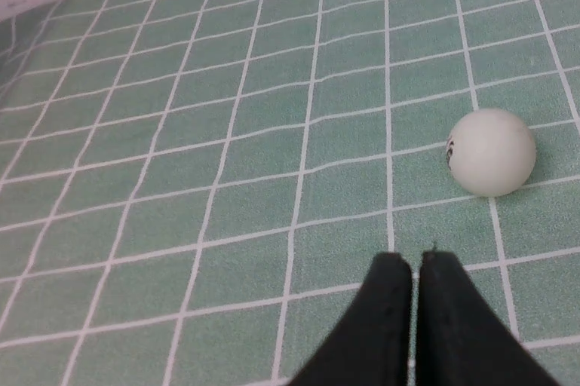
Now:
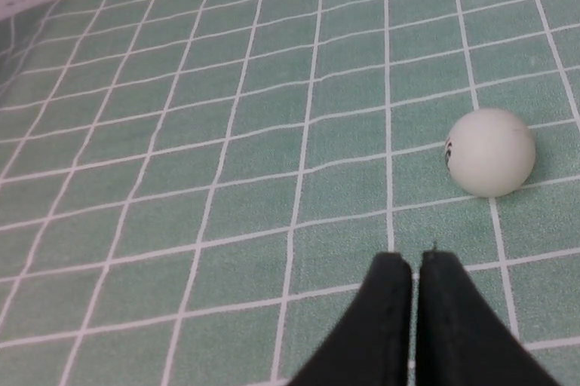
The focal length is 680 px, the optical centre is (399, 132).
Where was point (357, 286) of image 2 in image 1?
[357, 285]
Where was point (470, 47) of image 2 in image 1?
[470, 48]
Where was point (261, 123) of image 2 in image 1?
[262, 123]
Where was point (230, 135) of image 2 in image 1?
[231, 135]
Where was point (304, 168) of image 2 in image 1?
[304, 168]
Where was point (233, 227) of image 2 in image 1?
[234, 227]
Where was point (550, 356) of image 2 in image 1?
[550, 354]
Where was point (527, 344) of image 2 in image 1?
[526, 343]
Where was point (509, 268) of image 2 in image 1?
[508, 267]
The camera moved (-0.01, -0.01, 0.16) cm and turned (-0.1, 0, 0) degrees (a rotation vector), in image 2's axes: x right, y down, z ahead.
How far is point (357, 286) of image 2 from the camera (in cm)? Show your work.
Same point in image 1: (357, 285)
Lens distortion: small
Without the rotation = (357, 285) rotated by (0.1, 0, 0) degrees = (357, 284)
Parallax in y = 284 − 286 = -2 px, too small to triangulate
Depth by eye ≈ 28.9 cm
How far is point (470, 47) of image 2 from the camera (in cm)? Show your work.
Same point in image 1: (470, 48)
Lens distortion: small
Without the rotation = (470, 48) rotated by (0.1, 0, 0) degrees = (470, 47)
Parallax in x = 470 − 470 = 0 px, too small to triangulate
Depth by eye ≈ 39.1 cm
